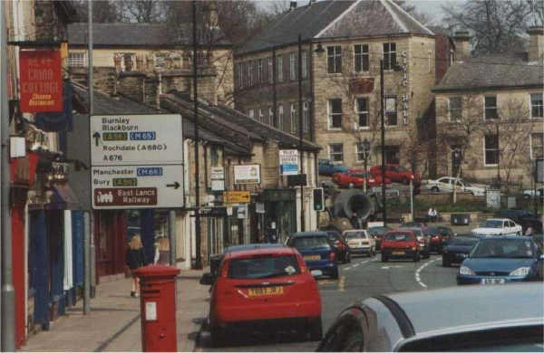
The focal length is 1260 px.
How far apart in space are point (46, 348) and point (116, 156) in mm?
3749

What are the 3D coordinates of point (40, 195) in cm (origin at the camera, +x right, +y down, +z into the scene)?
(-398, 33, 2156)

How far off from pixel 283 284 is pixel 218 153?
36836 millimetres

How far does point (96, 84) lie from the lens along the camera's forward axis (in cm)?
4809

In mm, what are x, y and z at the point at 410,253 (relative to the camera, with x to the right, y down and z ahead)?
(5644, 3164, 51281)

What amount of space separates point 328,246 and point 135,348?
1935 centimetres

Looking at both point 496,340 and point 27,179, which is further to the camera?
point 27,179

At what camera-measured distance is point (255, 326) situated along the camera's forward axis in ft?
65.0

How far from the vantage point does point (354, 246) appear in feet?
196

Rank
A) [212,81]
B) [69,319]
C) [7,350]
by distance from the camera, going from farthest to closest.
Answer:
[212,81] > [69,319] > [7,350]

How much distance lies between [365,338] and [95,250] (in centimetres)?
3353

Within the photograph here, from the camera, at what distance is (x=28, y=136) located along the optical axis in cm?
2022

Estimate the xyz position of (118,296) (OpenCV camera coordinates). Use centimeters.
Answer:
(-410, 321, 3353)

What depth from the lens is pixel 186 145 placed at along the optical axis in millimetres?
49188

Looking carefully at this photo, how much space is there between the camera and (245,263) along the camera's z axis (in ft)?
66.4

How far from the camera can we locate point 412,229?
5500cm

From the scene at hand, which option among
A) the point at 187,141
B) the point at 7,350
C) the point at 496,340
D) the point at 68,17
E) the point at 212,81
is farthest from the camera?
the point at 212,81

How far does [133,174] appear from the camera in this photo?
70.5 ft

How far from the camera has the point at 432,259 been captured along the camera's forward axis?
56.0 meters

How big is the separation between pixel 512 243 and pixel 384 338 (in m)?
23.9

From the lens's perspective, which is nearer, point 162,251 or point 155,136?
point 155,136

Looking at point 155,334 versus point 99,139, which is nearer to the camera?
point 155,334

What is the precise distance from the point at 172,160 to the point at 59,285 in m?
6.43
